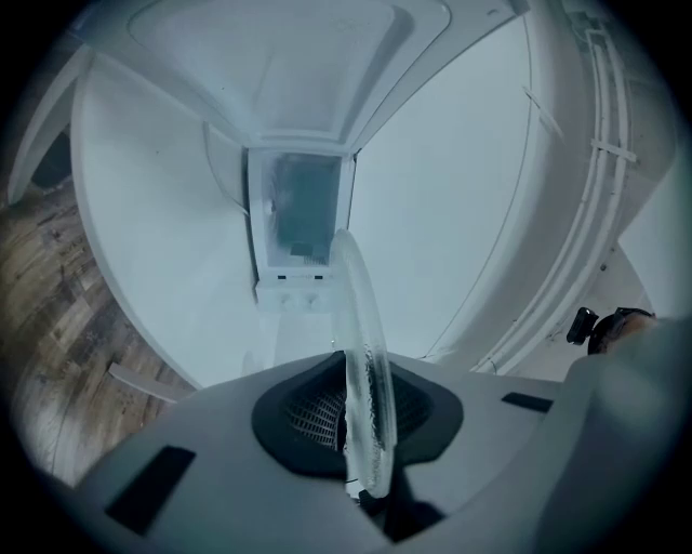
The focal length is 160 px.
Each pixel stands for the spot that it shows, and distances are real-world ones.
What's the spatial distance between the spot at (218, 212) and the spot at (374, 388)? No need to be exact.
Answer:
about 0.34 metres
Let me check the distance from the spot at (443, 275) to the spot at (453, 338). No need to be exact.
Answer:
about 1.01 metres
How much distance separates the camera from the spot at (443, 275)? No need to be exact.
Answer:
about 0.98 metres
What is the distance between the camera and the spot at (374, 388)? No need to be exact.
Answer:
about 0.08 metres
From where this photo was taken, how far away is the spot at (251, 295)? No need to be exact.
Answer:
about 0.41 metres
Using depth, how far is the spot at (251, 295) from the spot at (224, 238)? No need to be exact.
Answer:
about 0.20 metres
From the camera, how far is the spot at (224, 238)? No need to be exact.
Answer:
about 0.27 metres
